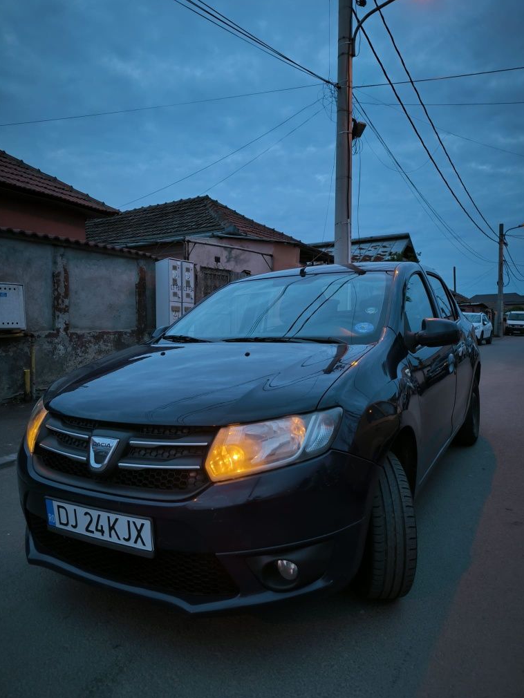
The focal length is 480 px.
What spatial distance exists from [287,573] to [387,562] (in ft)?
1.54

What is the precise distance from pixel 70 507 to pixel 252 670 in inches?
32.5

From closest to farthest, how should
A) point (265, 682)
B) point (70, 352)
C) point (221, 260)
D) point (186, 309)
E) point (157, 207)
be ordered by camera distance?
point (265, 682) < point (70, 352) < point (186, 309) < point (221, 260) < point (157, 207)

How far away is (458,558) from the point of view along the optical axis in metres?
2.38

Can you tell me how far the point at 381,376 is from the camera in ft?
6.50

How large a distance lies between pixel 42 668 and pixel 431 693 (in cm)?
129

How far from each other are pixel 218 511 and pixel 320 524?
331 mm

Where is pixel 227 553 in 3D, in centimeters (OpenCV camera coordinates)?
(-11, 63, 150)

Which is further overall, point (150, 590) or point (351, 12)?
point (351, 12)

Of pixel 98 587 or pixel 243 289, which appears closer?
pixel 98 587

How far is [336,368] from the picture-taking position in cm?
187

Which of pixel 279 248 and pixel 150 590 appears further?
pixel 279 248

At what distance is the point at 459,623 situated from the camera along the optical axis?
6.17 ft

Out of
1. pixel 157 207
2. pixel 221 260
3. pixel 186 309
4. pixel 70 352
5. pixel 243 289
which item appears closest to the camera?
pixel 243 289

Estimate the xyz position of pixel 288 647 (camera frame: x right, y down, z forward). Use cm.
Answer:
(10, 107, 173)

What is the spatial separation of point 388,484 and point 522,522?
147 centimetres

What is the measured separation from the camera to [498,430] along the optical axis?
4995mm

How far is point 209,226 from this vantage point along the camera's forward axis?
1371 centimetres

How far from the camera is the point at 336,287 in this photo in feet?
9.38

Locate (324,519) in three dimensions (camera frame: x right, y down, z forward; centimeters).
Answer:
(20, 54, 155)

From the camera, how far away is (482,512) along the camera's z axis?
9.64ft

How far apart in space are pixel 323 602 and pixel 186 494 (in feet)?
2.94

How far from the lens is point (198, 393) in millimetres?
1738
